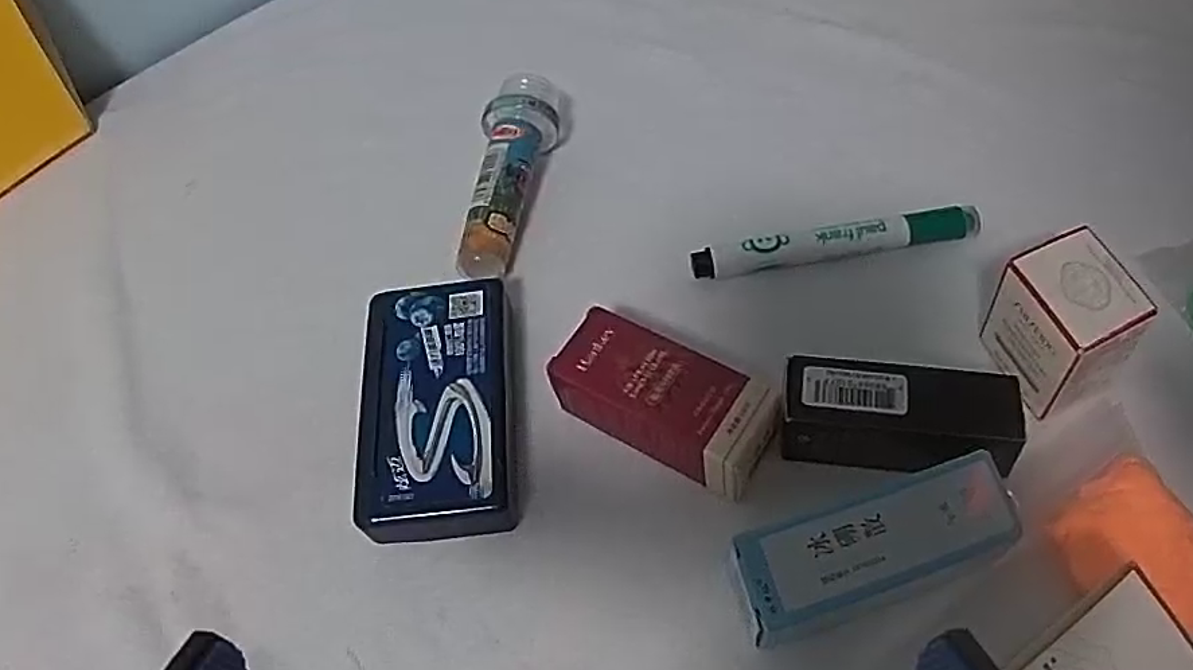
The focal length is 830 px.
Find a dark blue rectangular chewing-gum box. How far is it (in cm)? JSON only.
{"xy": [432, 450], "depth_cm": 25.2}
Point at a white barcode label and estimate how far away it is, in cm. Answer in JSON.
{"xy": [829, 389], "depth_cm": 23.7}
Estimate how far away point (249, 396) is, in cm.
29.9
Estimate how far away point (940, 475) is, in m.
0.216
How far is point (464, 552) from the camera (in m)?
0.257
